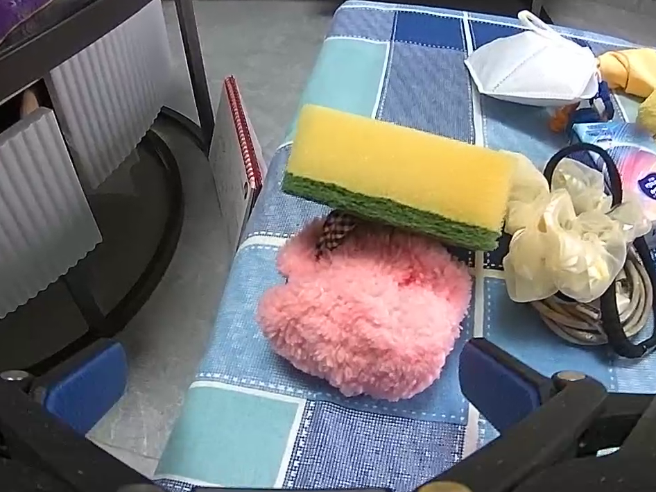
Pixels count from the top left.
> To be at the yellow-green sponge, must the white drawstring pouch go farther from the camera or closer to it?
Closer
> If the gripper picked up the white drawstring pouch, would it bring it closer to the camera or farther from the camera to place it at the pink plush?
Closer
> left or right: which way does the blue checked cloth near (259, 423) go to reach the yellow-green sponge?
Right
